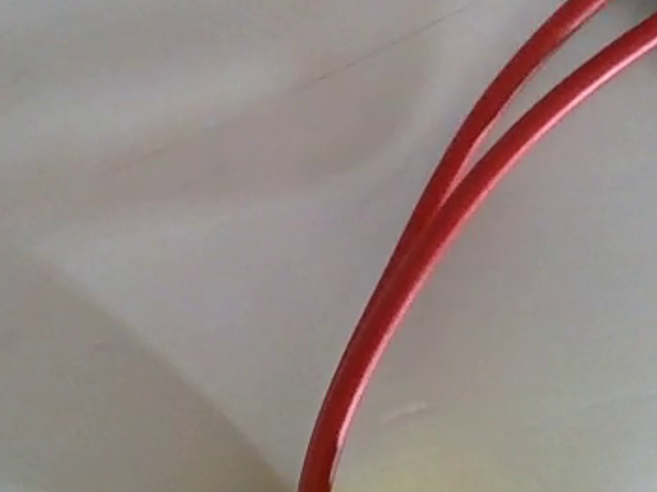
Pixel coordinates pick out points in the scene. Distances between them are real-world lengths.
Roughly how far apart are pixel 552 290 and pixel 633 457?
0.02 meters

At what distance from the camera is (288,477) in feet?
0.30

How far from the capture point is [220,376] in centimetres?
9.3

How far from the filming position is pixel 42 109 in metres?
0.09

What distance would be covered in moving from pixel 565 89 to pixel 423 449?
4.6 cm

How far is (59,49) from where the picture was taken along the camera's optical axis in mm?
92

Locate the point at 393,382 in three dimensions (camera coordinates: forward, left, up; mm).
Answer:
(91, -8, -17)

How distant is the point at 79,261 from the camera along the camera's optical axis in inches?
3.68

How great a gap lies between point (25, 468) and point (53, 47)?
5.5 cm

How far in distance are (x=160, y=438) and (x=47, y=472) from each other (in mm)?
17

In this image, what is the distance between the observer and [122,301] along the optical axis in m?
0.09

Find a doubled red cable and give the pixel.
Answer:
(443, 216)

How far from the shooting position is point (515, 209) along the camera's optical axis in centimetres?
8.8

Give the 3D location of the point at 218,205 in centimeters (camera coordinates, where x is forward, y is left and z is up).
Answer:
(9.1, 1.4, 0.5)

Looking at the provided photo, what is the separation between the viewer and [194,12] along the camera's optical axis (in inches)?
3.55
